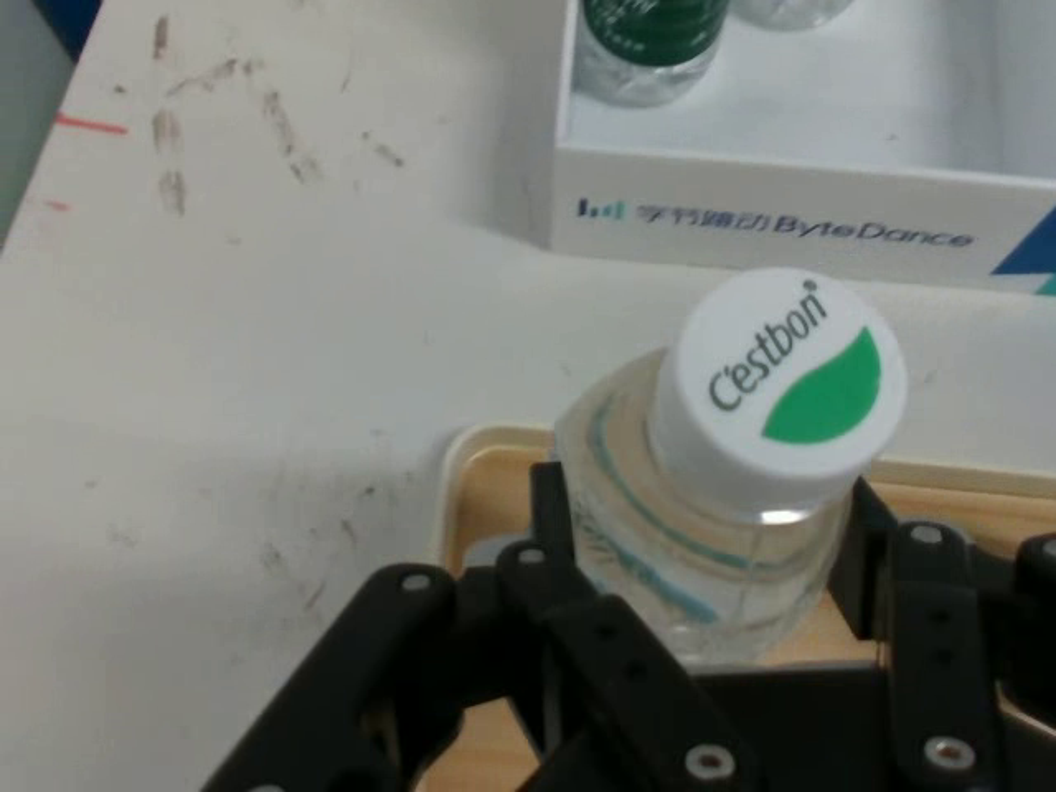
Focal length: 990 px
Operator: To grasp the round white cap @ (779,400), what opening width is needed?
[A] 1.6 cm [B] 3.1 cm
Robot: B
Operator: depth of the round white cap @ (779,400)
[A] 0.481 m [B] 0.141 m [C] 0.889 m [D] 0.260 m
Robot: B
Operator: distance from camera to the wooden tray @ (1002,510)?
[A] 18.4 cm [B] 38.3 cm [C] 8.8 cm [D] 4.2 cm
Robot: B
